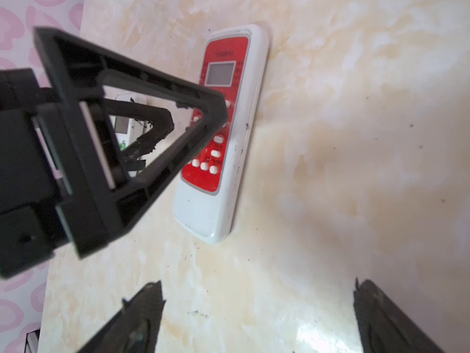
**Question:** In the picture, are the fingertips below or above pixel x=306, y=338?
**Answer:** above

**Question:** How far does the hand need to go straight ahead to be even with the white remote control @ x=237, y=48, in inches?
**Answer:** 4.2

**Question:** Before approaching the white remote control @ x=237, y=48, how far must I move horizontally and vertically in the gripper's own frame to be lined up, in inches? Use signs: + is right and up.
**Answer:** (-0.4, 3.1)

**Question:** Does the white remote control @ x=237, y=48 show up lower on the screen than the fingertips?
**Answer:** no

